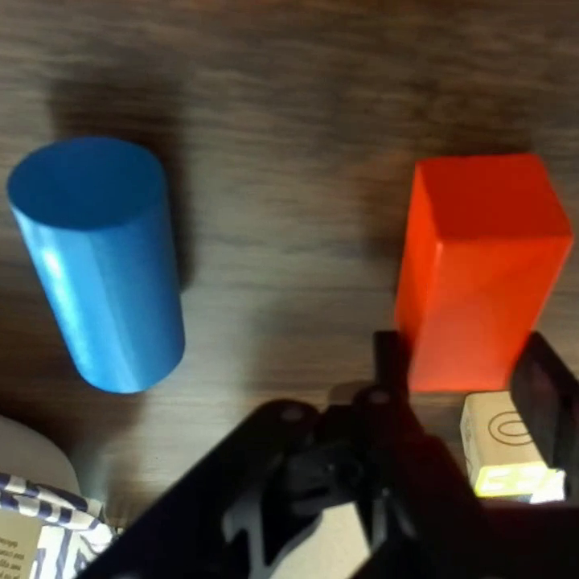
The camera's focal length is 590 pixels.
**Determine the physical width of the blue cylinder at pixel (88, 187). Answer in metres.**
About 0.028 m

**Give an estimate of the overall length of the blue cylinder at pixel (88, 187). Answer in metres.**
About 0.064 m

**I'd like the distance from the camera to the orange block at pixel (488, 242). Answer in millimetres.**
About 121 mm

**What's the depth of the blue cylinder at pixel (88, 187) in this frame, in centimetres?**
About 11.8 cm

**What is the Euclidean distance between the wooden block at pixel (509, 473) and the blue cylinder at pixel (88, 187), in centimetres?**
About 17.1 cm

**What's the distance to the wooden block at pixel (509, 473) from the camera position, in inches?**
About 8.5 in

